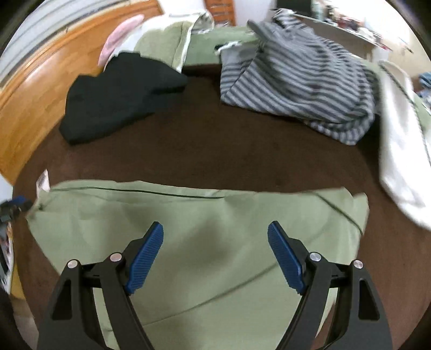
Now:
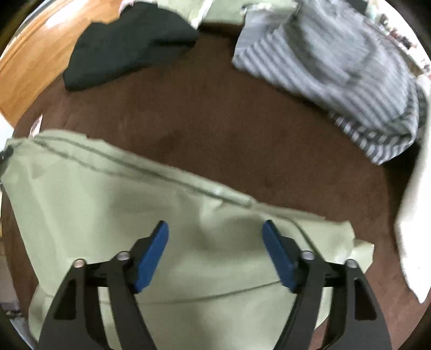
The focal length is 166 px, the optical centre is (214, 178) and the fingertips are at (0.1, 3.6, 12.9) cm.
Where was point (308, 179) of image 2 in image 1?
[303, 172]
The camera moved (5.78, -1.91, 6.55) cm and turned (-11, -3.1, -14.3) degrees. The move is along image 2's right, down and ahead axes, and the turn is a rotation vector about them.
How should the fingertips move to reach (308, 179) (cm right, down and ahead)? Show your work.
In image 1: (303, 172)
Lens distortion: too large to triangulate
Depth by eye ~ 17.7 cm
Right of the camera ~ 11.3 cm
Down from the camera ~ 0.0 cm
Offset = (right, down, depth) - fingertips = (11.3, 0.0, 17.7) - (0.1, 3.6, 12.9) = (11.2, -3.6, 4.8) cm
Between the fingers? no
